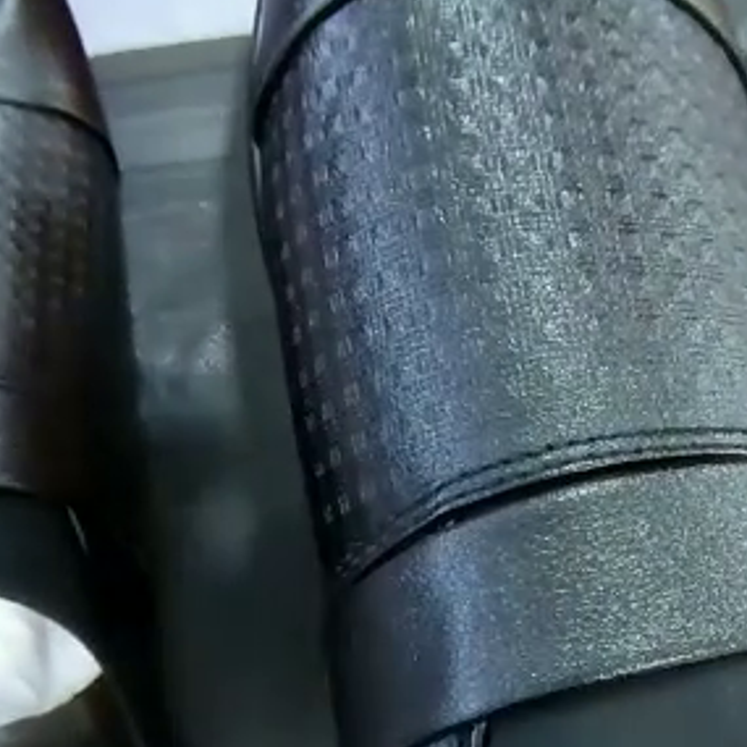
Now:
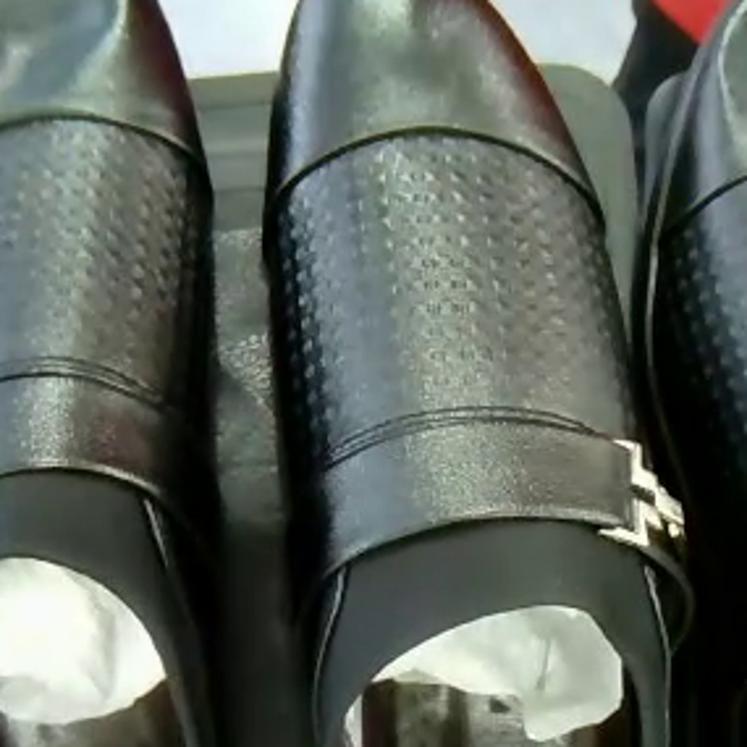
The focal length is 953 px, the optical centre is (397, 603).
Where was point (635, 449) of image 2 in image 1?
moved
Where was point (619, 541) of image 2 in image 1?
moved
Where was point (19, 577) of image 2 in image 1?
out of view
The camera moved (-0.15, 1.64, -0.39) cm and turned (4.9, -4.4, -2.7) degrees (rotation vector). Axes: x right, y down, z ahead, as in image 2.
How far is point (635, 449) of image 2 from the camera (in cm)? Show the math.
Match in image 1: it moved, so can't triangulate
Depth ≈ 17.9 cm
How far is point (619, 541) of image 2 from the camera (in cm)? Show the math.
Match in image 1: it moved, so can't triangulate
Depth ≈ 17.0 cm
